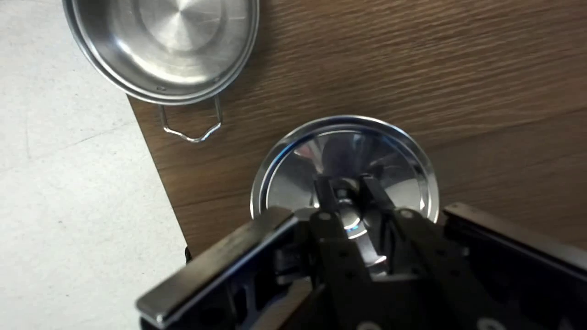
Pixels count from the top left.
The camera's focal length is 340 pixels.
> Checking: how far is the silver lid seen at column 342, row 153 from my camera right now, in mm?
It's about 183 mm away.
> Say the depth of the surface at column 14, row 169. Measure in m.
Around 1.000 m.
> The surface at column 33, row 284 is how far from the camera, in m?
About 1.133 m from the camera.
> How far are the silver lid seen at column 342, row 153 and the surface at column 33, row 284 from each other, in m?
Straight line: 1.372 m.
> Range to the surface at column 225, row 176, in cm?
About 23.1 cm from the camera.
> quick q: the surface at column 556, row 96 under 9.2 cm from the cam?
no
